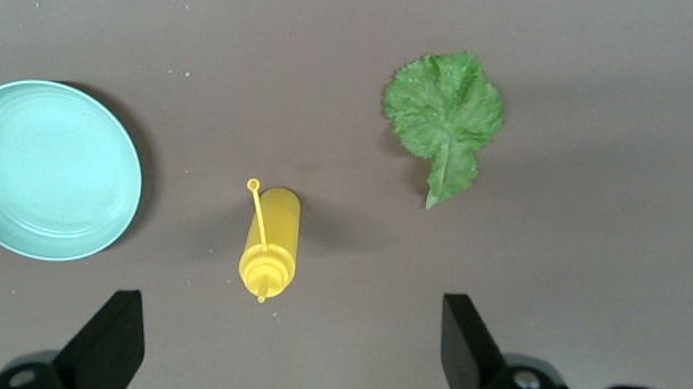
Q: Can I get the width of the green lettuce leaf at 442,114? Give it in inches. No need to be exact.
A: 4 in.
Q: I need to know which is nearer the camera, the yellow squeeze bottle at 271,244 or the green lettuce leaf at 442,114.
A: The yellow squeeze bottle.
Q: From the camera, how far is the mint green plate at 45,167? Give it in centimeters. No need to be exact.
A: 55 cm.
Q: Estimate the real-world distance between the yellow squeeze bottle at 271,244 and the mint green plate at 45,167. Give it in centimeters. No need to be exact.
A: 29 cm.
